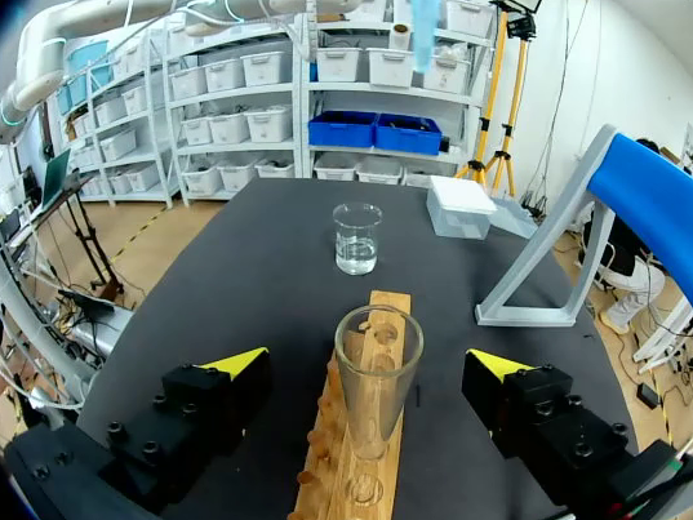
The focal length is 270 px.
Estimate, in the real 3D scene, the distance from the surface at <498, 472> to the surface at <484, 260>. 1.1 feet
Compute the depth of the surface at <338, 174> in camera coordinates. 6.2 feet
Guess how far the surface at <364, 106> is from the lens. 6.4 feet
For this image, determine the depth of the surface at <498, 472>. 0.5 feet
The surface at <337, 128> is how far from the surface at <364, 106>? 2.0 feet
